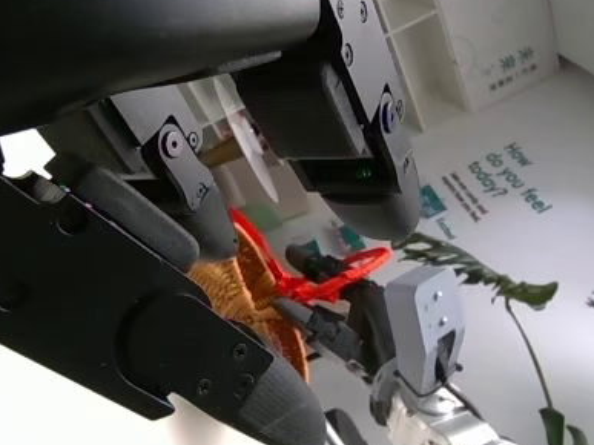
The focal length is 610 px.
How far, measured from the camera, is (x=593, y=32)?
11.723 feet

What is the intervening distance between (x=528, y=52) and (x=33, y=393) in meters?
4.299

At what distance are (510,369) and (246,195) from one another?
162.2 cm

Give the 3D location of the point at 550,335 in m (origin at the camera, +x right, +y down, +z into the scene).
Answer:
(1.185, 0.528, 2.825)

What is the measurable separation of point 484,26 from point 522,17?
0.893ft

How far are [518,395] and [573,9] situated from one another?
240.6cm

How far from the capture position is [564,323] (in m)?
2.833

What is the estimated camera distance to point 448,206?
370.7 centimetres

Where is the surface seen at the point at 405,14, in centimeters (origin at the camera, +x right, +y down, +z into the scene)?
(70.7, -135.0, 386.9)

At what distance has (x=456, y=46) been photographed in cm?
394.5

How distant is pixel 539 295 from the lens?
6.791 feet

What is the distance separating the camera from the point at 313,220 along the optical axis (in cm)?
418.6

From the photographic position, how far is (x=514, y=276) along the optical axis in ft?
10.266

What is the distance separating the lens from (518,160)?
12.124 feet

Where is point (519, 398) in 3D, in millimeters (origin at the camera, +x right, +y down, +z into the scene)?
(987, 779, 2689)

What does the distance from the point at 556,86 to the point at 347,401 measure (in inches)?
99.49

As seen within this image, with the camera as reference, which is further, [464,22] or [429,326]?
[464,22]

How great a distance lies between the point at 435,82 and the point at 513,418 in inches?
98.18

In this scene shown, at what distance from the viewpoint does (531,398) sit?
104.84 inches

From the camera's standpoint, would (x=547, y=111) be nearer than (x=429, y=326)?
No
